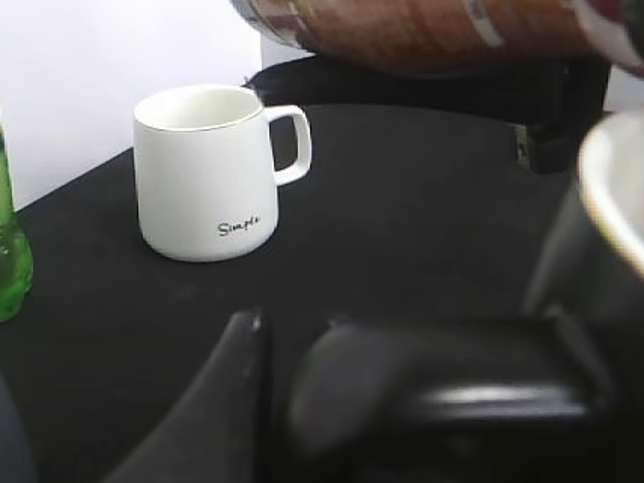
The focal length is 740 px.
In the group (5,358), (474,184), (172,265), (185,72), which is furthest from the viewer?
(185,72)

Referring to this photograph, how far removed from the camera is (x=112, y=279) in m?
0.443

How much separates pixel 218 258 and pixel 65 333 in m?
0.102

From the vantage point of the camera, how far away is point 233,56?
2.393ft

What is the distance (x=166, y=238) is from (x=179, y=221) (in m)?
0.016

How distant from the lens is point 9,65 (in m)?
0.489

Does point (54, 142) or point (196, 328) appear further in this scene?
point (54, 142)

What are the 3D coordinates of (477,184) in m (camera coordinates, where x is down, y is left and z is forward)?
(-0.042, -0.112, 0.539)

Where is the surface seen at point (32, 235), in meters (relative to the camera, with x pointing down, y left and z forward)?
(-0.004, 0.195, 0.492)

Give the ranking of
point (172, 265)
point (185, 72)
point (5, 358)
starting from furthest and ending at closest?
point (185, 72)
point (172, 265)
point (5, 358)

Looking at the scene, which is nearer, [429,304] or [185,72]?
[429,304]

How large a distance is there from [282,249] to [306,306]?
0.062 meters

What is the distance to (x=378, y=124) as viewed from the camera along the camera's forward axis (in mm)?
644

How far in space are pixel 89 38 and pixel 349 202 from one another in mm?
237

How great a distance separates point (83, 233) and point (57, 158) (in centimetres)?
9.1

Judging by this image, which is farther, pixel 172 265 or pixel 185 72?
pixel 185 72

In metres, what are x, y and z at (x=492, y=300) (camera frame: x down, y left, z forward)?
(0.031, -0.093, 0.419)

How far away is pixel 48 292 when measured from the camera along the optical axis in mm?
432

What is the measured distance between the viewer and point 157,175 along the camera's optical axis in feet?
1.439

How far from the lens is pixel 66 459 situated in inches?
12.73

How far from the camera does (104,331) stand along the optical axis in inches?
15.70

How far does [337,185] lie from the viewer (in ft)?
1.781

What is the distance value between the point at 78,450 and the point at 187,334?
0.086 meters
